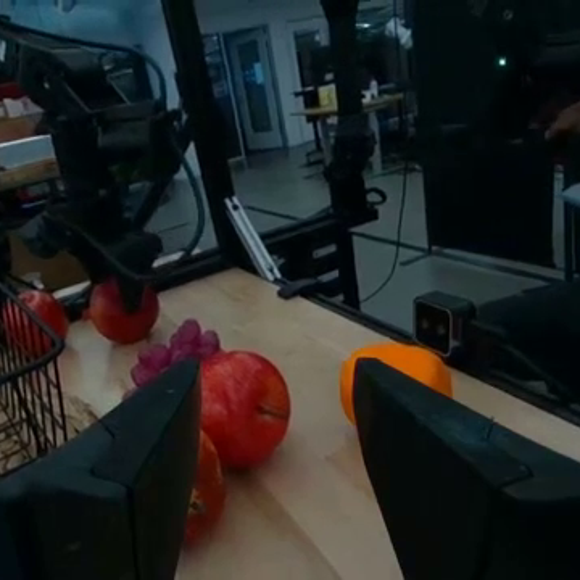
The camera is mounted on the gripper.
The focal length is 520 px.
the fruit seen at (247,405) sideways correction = left: 0.2 inches
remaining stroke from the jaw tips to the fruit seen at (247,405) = 8.4 inches
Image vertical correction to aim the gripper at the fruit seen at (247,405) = down
